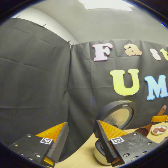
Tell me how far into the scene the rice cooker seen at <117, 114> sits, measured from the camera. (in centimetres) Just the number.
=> 30.7
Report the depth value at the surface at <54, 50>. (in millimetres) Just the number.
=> 820
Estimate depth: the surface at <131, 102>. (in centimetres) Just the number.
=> 29.0
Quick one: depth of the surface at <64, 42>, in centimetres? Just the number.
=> 103.0
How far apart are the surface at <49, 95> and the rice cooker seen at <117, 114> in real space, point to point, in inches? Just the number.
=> 24.6
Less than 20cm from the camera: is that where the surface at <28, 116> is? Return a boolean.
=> False
